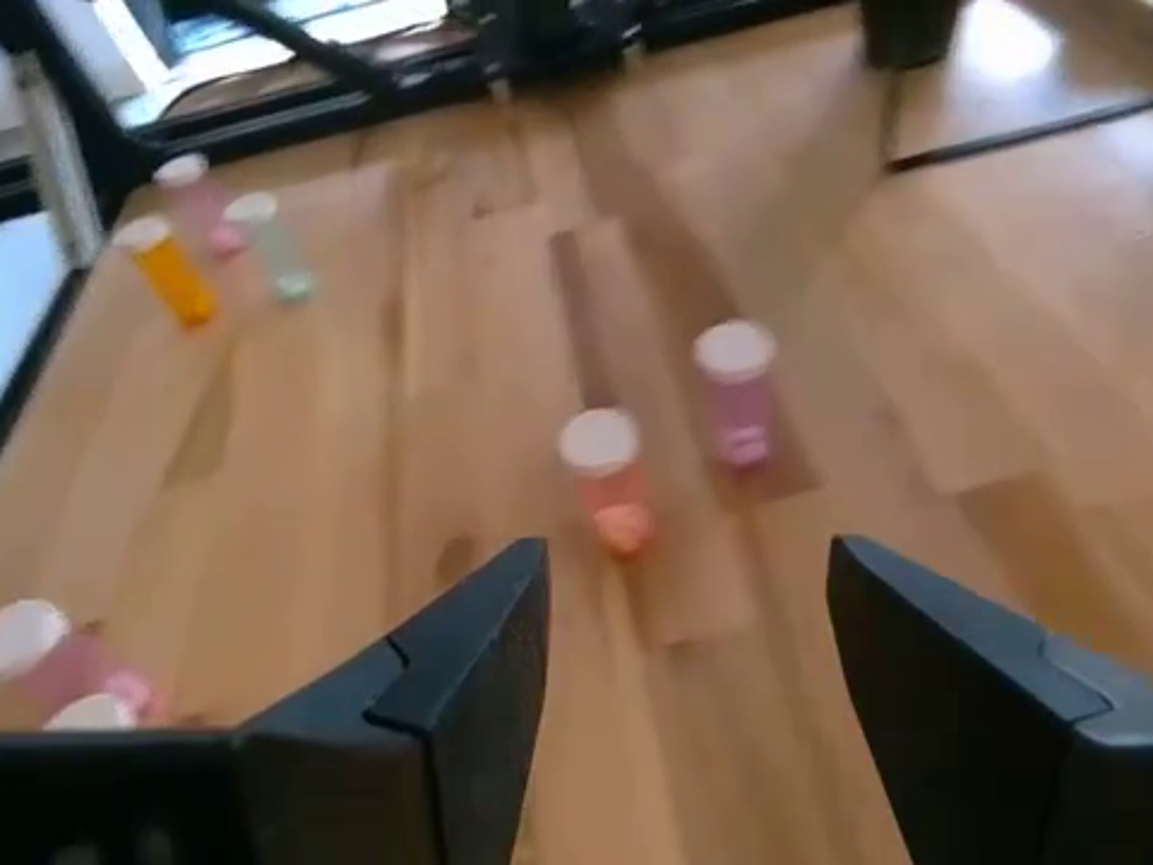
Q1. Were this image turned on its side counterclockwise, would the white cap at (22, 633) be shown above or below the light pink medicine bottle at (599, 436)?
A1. below

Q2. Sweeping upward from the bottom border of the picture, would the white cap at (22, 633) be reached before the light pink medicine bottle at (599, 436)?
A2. yes

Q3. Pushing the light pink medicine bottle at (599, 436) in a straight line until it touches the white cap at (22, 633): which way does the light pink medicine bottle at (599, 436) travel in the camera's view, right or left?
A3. left

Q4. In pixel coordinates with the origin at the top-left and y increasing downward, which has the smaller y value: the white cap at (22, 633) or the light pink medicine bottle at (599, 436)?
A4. the light pink medicine bottle

